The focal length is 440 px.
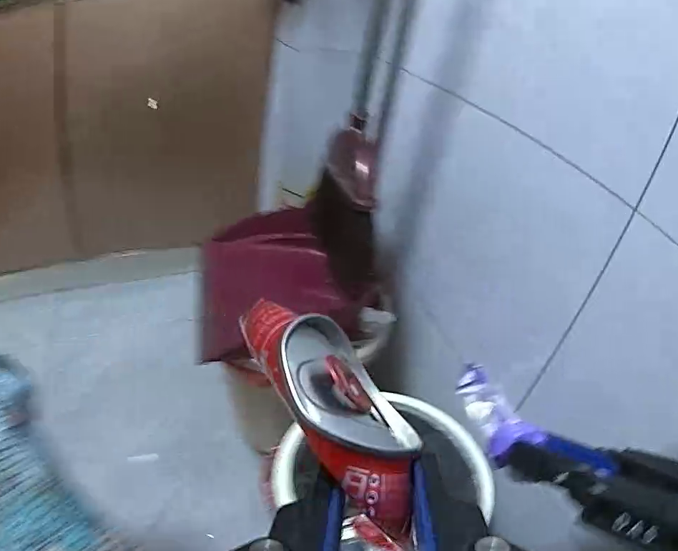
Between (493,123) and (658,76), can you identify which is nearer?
(658,76)

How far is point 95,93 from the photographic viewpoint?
751mm

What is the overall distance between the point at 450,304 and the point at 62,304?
36.35 inches

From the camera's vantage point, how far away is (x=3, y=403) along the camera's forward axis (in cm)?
22.5

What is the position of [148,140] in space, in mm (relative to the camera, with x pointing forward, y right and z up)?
(859, -411, 304)

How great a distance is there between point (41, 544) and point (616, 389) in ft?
1.455

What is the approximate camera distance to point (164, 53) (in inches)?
29.93

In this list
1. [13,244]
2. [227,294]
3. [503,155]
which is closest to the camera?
[503,155]

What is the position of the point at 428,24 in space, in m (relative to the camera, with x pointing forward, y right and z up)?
(0.560, 0.118, 0.374)

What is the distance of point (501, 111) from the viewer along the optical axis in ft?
1.478

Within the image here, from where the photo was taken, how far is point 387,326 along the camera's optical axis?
612 millimetres

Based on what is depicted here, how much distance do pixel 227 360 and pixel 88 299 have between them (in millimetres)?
671

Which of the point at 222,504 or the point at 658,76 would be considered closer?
the point at 658,76

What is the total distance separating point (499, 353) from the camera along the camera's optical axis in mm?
485

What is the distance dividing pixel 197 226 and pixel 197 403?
0.440 metres

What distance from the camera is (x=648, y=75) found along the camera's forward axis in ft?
0.885

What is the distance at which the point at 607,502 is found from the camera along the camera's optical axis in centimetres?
15.2

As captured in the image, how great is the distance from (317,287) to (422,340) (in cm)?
17.8

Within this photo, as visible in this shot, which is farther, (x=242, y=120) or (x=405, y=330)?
(x=242, y=120)

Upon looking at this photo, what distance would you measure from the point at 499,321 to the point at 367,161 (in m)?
0.240

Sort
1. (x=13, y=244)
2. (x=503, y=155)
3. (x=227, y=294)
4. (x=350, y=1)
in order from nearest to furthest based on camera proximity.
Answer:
(x=503, y=155)
(x=227, y=294)
(x=350, y=1)
(x=13, y=244)

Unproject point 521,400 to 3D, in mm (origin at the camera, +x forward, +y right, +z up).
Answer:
(450, 205, -137)

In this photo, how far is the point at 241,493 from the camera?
0.656m
